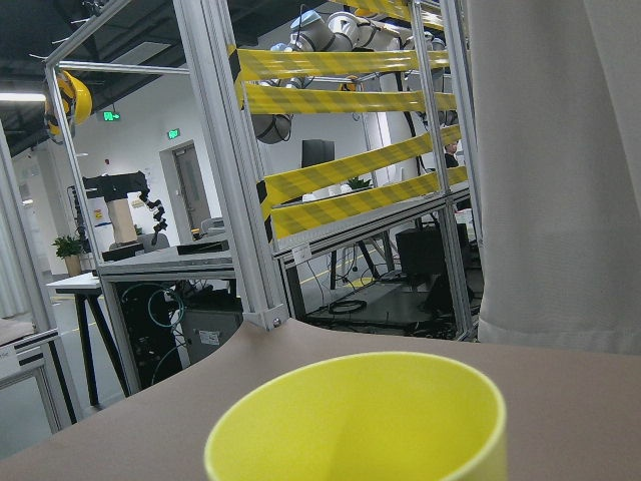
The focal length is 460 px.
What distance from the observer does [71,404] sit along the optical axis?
0.926 m

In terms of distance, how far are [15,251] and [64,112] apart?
1361 millimetres

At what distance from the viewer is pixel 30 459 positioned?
33.0cm

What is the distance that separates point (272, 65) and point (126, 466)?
1349mm

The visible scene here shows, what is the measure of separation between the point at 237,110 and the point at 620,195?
2.211 ft

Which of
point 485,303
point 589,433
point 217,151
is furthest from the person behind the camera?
point 485,303

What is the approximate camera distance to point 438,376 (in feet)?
0.466

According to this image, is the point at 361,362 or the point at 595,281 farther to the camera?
the point at 595,281

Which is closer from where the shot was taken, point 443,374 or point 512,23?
point 443,374

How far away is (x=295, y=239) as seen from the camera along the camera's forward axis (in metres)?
1.507

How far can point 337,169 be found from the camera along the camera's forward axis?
1.683 meters

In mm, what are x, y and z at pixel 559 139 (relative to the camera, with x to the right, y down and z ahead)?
(428, -184, 833)

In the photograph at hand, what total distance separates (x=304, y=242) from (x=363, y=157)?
20.59 inches

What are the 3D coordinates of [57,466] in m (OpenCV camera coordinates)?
(-0.178, 0.152, 0.313)

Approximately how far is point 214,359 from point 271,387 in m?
0.324

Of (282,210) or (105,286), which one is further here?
(105,286)

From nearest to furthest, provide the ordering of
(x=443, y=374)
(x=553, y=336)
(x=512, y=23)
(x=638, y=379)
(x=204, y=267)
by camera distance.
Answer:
(x=443, y=374) → (x=638, y=379) → (x=512, y=23) → (x=553, y=336) → (x=204, y=267)

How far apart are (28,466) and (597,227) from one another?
0.876 meters

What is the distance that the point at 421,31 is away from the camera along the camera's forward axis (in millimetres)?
2142

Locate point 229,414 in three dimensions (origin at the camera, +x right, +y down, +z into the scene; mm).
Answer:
(-27, 51, 138)

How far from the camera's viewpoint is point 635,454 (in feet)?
0.703

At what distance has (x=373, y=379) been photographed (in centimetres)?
15.6

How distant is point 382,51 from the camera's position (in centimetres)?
196.6
